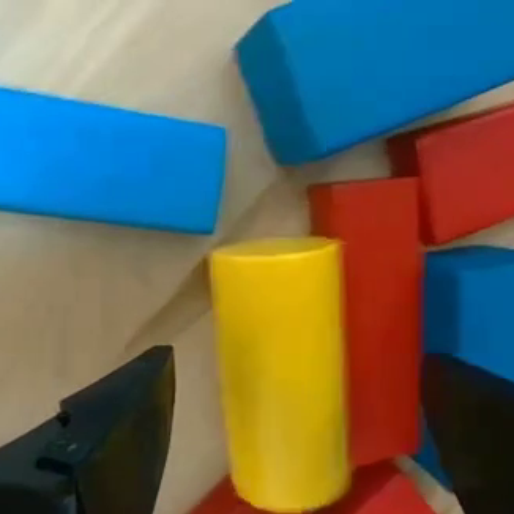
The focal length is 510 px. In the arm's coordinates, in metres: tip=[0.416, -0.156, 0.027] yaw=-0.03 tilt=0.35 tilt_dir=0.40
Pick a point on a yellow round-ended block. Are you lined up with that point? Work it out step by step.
Yellow round-ended block: at (283, 371)
Spot straight below the gripper: (298, 375)
Offset right in the picture ~ -0.003 m
Offset up in the picture ~ 0.001 m
Picture right, in the arm's axes = (cos(yaw), sin(yaw)) = (cos(-0.03), sin(-0.03)) = (1.000, -0.030)
Picture up, in the arm's axes = (-sin(yaw), cos(yaw)) = (0.030, 1.000)
Move = offset right * picture right + offset up * picture up = -0.003 * (1.000, -0.030) + 0.001 * (0.030, 1.000) = (-0.003, 0.001) m
New position = tip + move = (0.416, -0.156) + (-0.003, 0.001) = (0.413, -0.155) m
Distance to move = sqrt((-0.003)**2 + 0.001**2) = 0.003 m
Lined up (within 0.02 m)? 0.003 < 0.02, so yes
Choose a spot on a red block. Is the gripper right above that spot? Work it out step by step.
Red block: at (385, 316)
Spot straight below the gripper: (298, 375)
Offset right in the picture ~ 0.028 m
Offset up in the picture ~ 0.008 m
Picture right, in the arm's axes = (cos(yaw), sin(yaw)) = (cos(-0.03), sin(-0.03)) = (1.000, -0.030)
Picture up, in the arm's axes = (-sin(yaw), cos(yaw)) = (0.030, 1.000)
Move = offset right * picture right + offset up * picture up = 0.028 * (1.000, -0.030) + 0.008 * (0.030, 1.000) = (0.028, 0.007) m
New position = tip + move = (0.416, -0.156) + (0.028, 0.007) = (0.444, -0.149) m
Distance to move = sqrt(0.028**2 + 0.007**2) = 0.029 m
Lined up (within 0.02 m)? 0.029 >= 0.02, so no
